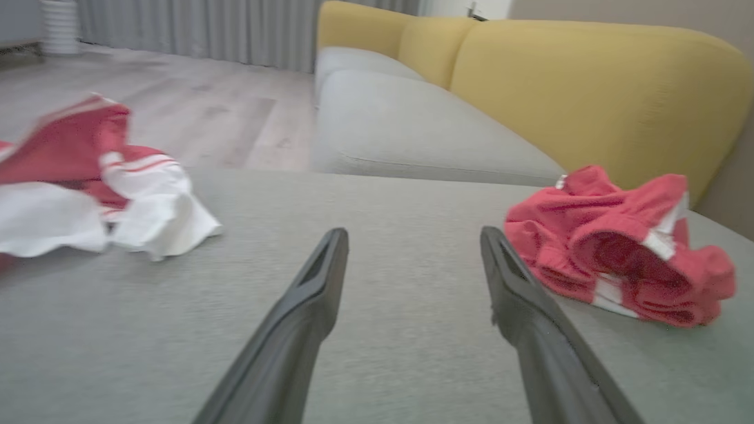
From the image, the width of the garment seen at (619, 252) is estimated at 10 centimeters.
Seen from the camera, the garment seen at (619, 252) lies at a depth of 27 centimeters.
